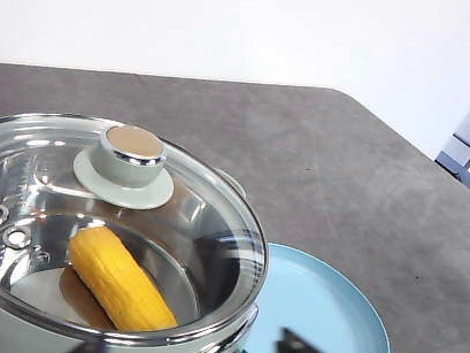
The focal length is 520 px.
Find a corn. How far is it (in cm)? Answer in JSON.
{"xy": [101, 260], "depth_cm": 41.0}
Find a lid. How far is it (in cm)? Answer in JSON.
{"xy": [9, 194], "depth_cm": 40.2}
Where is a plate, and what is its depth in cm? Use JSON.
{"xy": [306, 297], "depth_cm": 58.2}
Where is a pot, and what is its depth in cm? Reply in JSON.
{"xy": [2, 304], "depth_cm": 28.4}
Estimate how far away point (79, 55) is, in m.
0.837
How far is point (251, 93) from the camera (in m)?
1.011
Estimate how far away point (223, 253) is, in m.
0.439
